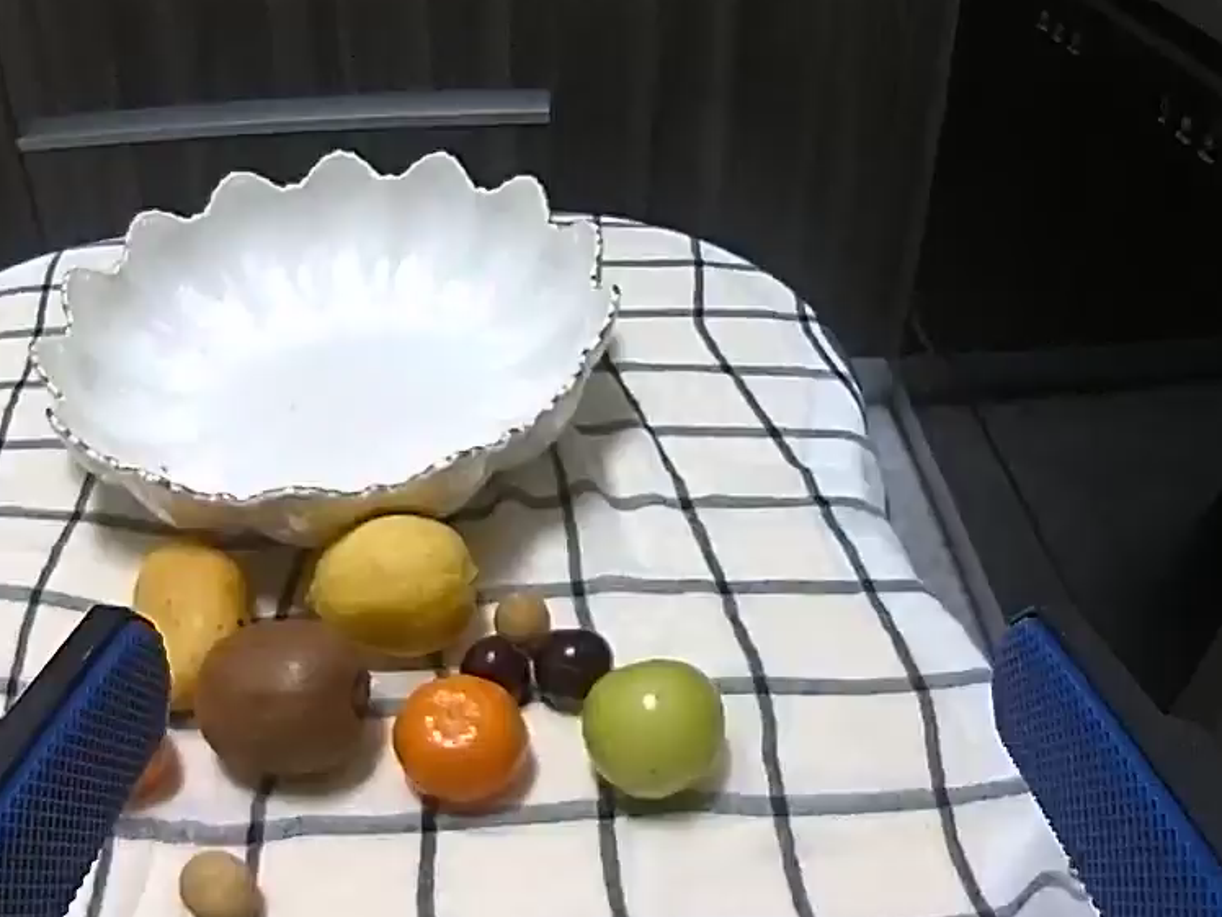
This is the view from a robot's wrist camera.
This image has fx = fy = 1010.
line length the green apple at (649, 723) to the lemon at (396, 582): 106 mm
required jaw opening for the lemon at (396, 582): 63 mm
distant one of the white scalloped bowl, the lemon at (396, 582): the white scalloped bowl
